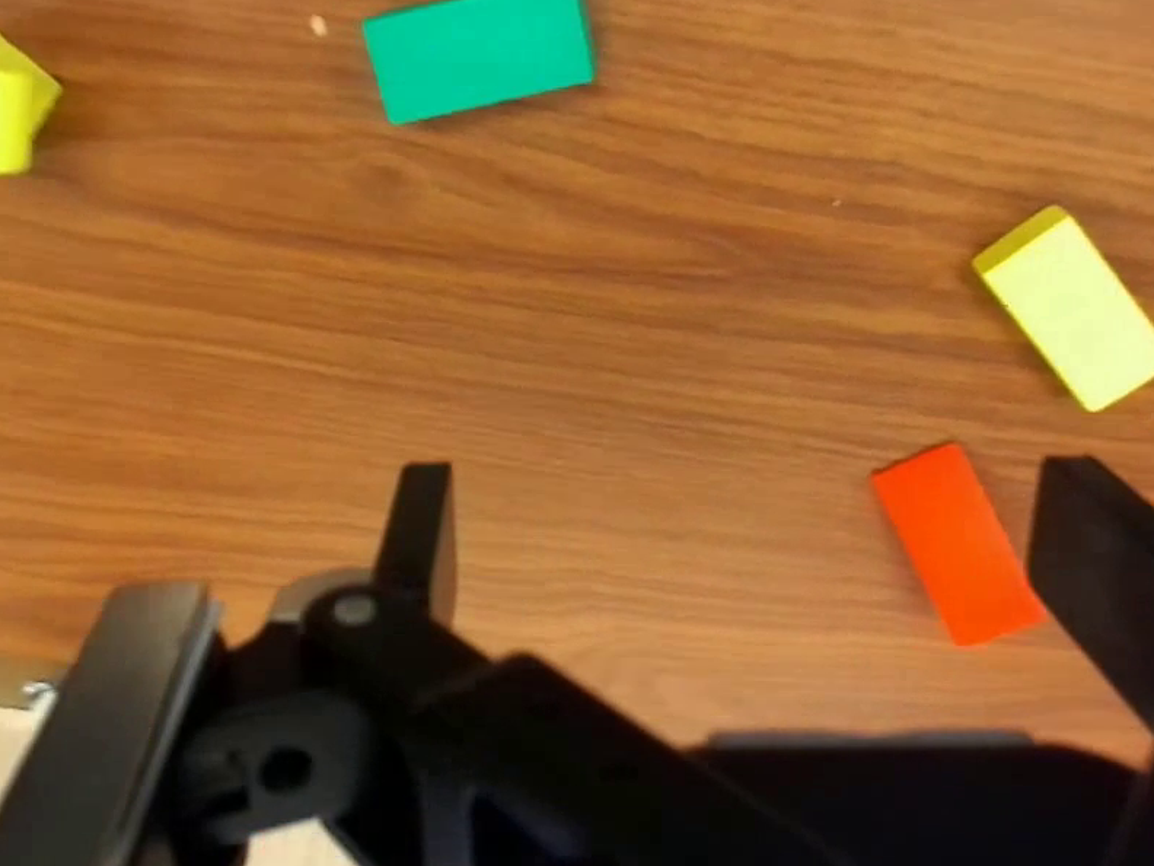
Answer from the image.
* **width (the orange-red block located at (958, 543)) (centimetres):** 3.3
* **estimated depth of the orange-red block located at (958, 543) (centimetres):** 36.4
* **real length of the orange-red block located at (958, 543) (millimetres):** 72
